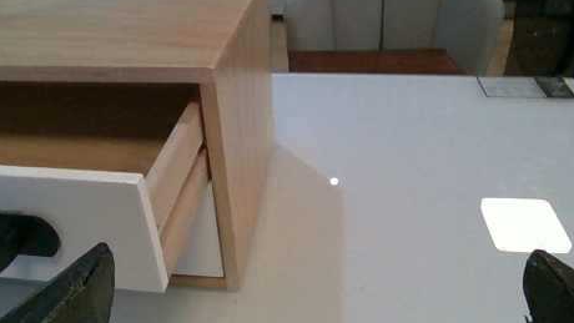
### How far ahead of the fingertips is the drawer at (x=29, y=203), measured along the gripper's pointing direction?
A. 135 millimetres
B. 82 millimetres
A.

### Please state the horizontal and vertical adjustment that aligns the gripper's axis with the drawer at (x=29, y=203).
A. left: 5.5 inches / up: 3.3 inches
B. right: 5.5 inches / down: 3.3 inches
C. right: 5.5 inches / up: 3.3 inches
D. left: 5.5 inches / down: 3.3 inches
D.

